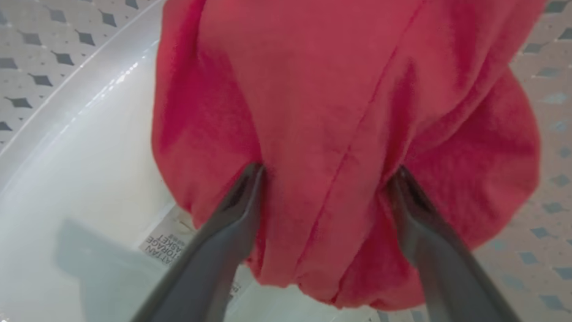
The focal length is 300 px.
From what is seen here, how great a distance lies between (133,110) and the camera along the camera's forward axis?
0.157 m

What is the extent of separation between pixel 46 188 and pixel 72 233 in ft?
0.084

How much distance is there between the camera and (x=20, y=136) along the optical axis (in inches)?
5.08

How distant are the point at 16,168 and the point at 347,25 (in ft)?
0.495

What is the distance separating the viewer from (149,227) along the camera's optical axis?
0.552 feet

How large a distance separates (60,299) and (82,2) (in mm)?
142

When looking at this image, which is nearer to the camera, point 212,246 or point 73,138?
point 212,246

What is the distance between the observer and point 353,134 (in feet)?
0.281

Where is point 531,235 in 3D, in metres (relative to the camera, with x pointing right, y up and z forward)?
(0.113, -0.035, 0.124)

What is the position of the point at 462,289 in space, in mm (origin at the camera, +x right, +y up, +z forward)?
(38, -28, 61)

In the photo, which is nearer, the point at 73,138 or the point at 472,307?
the point at 472,307

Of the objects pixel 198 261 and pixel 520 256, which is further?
pixel 520 256

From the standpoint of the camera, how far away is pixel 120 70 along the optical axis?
14.5 cm

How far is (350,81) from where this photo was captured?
3.25 inches

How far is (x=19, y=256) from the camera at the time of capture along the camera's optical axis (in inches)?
5.92

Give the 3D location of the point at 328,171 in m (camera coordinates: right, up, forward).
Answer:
(0.013, -0.003, 0.090)

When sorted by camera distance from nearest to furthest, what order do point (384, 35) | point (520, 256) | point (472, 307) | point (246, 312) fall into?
point (472, 307)
point (384, 35)
point (520, 256)
point (246, 312)

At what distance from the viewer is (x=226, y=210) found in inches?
3.30

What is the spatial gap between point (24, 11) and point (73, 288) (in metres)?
0.132

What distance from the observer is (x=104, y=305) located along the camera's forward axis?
0.540 ft

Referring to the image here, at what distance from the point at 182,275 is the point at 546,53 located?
0.507ft

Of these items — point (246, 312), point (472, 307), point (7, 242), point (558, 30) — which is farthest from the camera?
point (246, 312)

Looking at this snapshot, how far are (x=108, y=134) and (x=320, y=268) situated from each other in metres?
0.123
